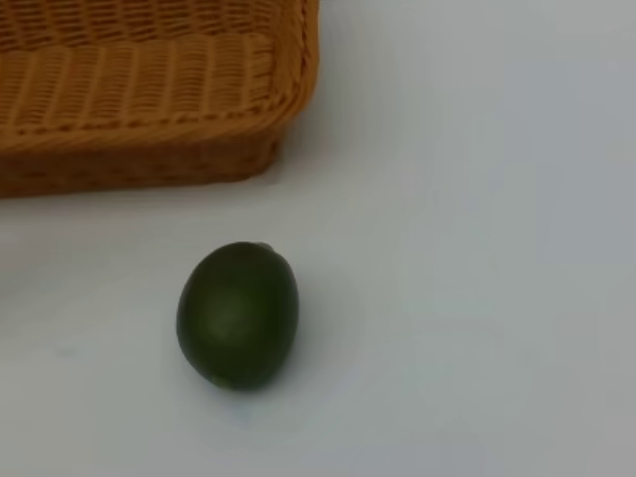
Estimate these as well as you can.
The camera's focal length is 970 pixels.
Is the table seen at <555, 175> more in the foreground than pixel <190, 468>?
Nope.
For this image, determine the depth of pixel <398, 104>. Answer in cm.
About 58 cm.
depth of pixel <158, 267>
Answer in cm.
That's 52 cm.
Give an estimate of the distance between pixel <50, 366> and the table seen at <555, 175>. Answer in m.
I'd say 0.29 m.
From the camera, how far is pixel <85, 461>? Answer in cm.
44 cm.
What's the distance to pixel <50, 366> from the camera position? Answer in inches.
I'd estimate 19 in.
